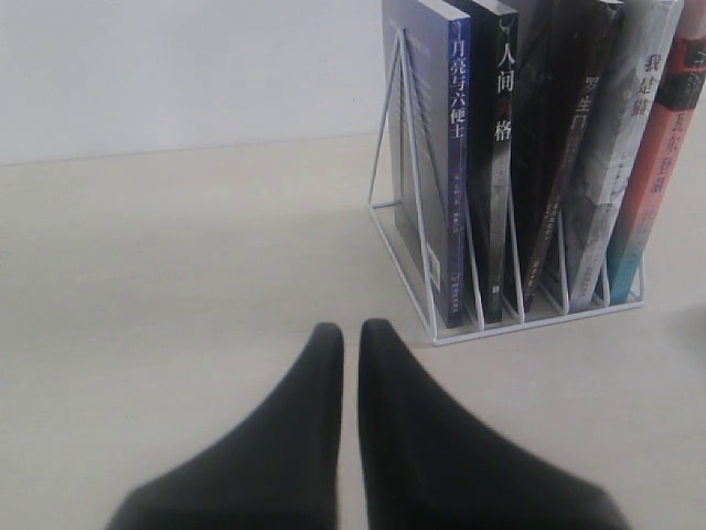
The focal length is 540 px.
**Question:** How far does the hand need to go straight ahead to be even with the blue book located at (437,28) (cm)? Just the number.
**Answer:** 23.4

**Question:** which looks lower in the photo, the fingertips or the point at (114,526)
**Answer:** The point at (114,526).

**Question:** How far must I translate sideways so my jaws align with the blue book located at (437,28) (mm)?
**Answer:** right 48

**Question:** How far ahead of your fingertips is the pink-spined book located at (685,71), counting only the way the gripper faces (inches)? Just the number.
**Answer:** 9.0

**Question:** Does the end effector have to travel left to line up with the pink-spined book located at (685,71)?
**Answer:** Nope.

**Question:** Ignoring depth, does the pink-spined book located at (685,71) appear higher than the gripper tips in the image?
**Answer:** Yep.

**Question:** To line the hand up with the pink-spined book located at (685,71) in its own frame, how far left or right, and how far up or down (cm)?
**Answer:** right 19.1, then up 5.2

